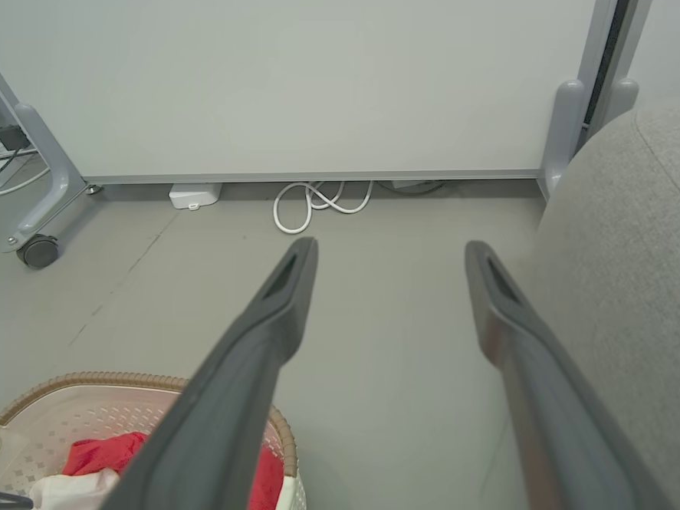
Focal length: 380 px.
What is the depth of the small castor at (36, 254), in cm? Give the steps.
True span ≈ 6.7 cm
Endpoints: (26, 264), (54, 238)
Span in pixels = sqrt((54 - 26)^2 + (264 - 238)^2) = 38 px
Distance = focal length * true span / span in pixels = 380 * 6.7 / 38 = 67.0 cm
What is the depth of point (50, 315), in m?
0.609
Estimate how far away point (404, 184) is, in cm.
78.3
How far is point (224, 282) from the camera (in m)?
0.637
